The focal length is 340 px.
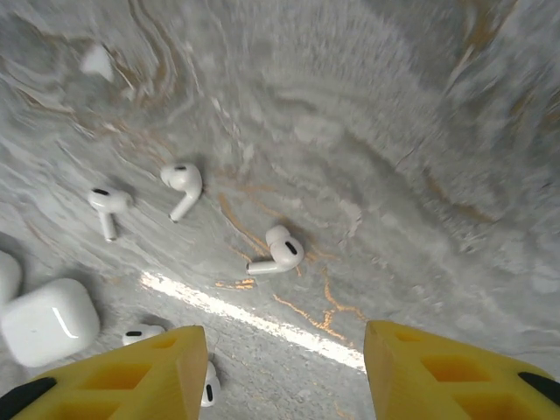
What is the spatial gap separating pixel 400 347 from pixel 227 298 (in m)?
0.13

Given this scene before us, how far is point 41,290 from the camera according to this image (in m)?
0.20

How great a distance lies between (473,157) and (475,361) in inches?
4.48

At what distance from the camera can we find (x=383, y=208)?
6.55 inches

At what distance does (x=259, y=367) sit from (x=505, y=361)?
14.6 cm

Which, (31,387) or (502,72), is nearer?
(31,387)

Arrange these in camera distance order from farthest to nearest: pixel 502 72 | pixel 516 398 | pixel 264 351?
pixel 264 351, pixel 502 72, pixel 516 398

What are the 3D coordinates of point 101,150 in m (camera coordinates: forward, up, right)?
(0.199, 0.035, -0.105)

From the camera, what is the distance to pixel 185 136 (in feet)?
0.61

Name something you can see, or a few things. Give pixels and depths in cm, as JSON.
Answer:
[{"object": "white earbud", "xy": [277, 251], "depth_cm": 16.7}]

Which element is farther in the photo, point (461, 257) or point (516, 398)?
point (461, 257)

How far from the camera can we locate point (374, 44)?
161 mm

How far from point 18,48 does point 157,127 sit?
0.346 feet

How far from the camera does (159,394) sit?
0.06 metres

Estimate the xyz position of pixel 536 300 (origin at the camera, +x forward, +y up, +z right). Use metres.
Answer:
(0.155, -0.042, 0.117)

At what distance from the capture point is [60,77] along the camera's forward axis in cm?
20.1

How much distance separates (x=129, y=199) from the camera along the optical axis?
19.2cm

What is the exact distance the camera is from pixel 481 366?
0.218 ft
